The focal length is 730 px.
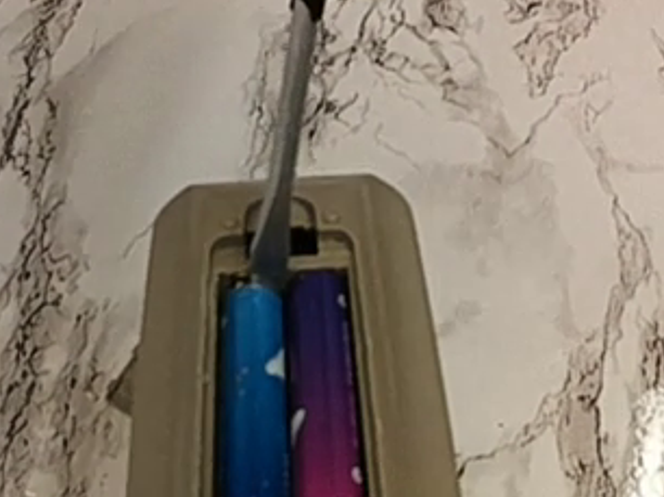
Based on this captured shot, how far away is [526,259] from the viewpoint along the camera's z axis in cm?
23.0

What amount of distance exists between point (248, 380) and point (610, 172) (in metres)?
0.187

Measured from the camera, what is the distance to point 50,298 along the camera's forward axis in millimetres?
228

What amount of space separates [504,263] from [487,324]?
0.022m

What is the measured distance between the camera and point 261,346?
109 mm

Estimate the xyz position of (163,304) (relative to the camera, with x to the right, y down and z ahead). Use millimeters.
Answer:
(-27, 9, 115)

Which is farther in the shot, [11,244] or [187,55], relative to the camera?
[187,55]

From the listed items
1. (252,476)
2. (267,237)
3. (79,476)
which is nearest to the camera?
(252,476)

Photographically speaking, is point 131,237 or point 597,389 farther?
point 131,237

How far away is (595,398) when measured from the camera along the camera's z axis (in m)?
0.206

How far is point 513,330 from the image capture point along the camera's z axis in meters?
0.218

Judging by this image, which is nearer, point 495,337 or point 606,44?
point 495,337

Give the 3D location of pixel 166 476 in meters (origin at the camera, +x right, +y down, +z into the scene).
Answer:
(-0.023, 0.031, 0.095)

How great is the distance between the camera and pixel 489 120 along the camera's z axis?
26.1 cm

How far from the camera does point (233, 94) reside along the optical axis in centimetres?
27.1

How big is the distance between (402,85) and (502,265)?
0.082 metres

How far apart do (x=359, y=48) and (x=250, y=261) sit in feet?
0.599

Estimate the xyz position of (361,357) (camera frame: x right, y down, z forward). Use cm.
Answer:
(0.4, 1.6, 10.9)

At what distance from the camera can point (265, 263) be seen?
11.7cm

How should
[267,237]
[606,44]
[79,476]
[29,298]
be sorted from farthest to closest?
[606,44] > [29,298] > [79,476] > [267,237]

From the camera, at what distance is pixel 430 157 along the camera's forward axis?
25.3 cm

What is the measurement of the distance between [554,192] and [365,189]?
0.432 feet
